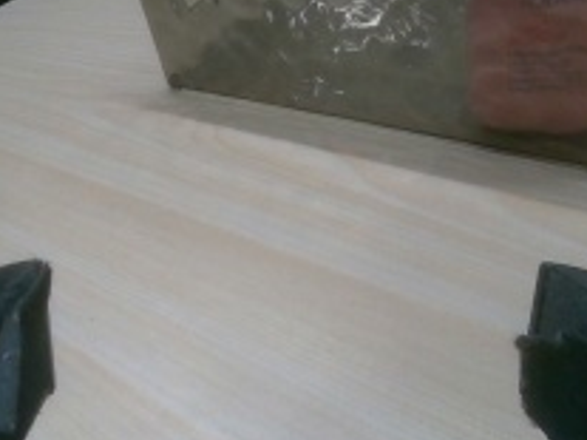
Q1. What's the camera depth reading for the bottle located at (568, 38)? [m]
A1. 0.231

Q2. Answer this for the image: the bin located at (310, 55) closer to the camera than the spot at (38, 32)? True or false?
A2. true

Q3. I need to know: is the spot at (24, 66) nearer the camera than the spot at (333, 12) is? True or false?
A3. false

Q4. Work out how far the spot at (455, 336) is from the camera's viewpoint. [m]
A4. 0.210

